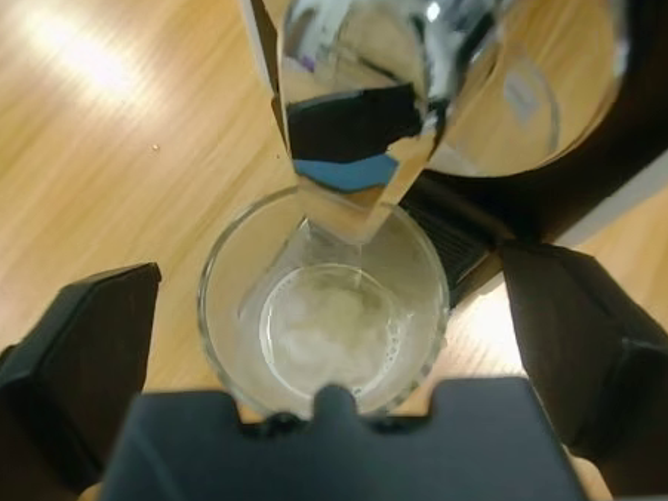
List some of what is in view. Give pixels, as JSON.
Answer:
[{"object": "glass", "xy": [228, 301]}]

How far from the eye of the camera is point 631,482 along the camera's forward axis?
0.076 m

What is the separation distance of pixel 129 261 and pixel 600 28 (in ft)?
0.760

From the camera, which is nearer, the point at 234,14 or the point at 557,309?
the point at 557,309

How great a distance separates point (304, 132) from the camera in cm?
7.7

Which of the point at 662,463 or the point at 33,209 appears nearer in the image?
the point at 662,463

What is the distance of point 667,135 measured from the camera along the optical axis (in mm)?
73

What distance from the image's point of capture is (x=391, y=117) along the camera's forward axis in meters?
0.067

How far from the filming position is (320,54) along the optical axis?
66 millimetres

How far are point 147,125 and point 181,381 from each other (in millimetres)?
152

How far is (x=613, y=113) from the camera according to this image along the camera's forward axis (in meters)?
0.077

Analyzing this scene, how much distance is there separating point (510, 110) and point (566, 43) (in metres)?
0.013

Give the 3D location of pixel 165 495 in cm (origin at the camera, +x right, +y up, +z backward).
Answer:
(-1.8, -2.6, -4.5)

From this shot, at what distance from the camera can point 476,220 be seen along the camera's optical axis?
0.396 feet

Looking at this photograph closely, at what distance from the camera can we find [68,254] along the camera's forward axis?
240 millimetres

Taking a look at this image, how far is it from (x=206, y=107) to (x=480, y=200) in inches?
8.08

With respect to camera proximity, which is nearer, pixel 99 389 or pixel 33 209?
pixel 99 389

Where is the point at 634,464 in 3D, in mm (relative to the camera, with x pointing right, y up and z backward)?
(54, -38, -76)
